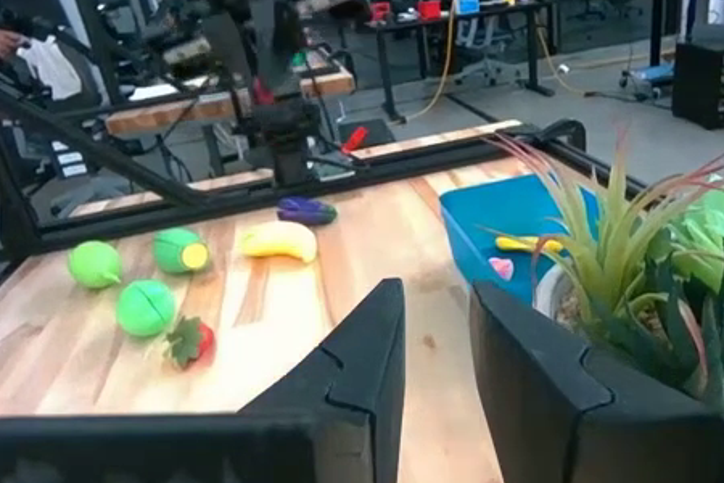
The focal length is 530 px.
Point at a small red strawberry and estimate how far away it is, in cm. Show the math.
Location: (193, 340)
Edges: (172, 357), (205, 324)
Apparent span = sqrt((205 - 172)^2 + (357 - 324)^2) = 47 px
Physical span ≈ 3.6 cm
Distance from the camera = focal length * physical span / apparent span = 530 * 3.6 / 47 = 40.6 cm
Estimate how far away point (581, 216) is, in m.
0.201
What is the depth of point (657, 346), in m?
0.179
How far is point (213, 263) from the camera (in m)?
0.588
